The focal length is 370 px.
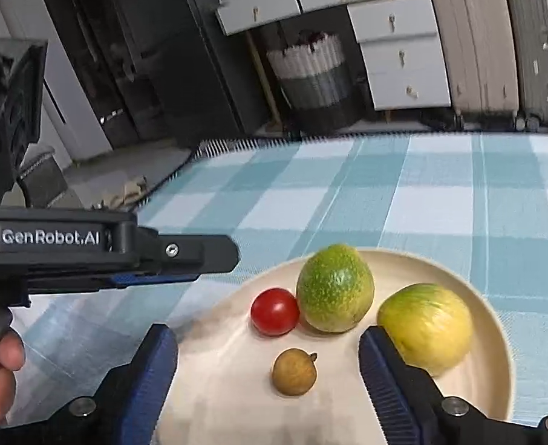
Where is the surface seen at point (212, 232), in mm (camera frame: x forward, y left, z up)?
(391, 66, -10)

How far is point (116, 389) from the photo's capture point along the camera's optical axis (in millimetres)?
81

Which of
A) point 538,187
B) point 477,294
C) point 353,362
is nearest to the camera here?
point 477,294

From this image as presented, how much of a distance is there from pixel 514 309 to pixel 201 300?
24.0cm

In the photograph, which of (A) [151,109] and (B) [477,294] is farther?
(A) [151,109]

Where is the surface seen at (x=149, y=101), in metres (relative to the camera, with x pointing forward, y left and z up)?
(2.270, 0.818, 0.809)

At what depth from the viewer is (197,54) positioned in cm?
173.9

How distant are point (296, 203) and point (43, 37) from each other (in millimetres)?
2977

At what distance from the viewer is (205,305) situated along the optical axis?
0.296 m

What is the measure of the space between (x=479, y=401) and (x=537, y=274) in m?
0.112

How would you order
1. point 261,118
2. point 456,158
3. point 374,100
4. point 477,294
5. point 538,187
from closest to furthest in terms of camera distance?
point 477,294 → point 538,187 → point 456,158 → point 374,100 → point 261,118

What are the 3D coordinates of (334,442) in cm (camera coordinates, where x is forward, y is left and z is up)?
(16.7, -3.2, -11.4)

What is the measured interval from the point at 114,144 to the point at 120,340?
274.9 cm

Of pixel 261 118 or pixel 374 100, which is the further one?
pixel 261 118

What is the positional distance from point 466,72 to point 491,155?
1.167 m

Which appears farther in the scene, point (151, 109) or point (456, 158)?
point (151, 109)

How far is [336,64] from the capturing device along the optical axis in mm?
1562

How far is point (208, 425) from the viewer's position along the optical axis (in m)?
0.194

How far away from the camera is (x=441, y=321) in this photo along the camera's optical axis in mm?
163

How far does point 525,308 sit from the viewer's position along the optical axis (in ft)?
0.632

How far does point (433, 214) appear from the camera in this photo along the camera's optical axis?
0.298 meters

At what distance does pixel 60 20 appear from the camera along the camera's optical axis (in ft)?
6.844

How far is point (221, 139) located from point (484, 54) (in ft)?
4.641
